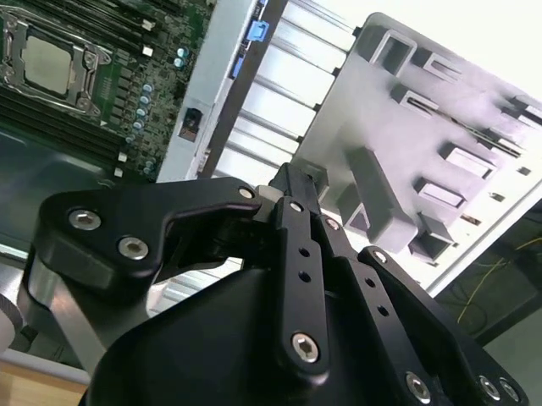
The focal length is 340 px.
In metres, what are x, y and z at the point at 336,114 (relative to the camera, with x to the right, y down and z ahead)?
(0.069, -0.089, 0.348)

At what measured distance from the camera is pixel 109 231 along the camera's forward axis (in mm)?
75

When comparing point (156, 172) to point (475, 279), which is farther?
point (475, 279)

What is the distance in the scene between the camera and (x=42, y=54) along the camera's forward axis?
30.7 centimetres

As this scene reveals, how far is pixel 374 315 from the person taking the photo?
82 mm

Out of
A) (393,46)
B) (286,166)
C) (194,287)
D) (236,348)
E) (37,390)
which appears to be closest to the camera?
(236,348)

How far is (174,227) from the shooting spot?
0.301 ft

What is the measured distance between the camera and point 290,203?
126 mm

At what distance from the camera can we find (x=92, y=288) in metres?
0.070

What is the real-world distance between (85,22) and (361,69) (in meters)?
0.257

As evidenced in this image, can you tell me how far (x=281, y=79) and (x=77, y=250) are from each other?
0.304 metres

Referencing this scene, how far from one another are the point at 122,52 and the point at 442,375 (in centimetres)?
34.2

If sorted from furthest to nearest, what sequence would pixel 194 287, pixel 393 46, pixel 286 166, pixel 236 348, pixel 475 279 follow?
pixel 475 279 > pixel 194 287 > pixel 393 46 > pixel 286 166 > pixel 236 348

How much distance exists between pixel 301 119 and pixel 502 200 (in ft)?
0.871

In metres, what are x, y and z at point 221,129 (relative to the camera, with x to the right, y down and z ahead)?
(-0.050, -0.073, 0.346)

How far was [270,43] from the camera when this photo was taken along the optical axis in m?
0.319

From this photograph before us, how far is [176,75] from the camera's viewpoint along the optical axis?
1.051 ft

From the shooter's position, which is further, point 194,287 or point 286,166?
point 194,287

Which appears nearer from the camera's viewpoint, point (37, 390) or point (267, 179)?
point (267, 179)

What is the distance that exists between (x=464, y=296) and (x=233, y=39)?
183.5 cm

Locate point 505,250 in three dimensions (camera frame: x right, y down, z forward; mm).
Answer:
(1012, 217, 1427)

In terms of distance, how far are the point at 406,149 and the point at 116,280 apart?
1.158 ft

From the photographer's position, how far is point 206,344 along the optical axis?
2.55 inches
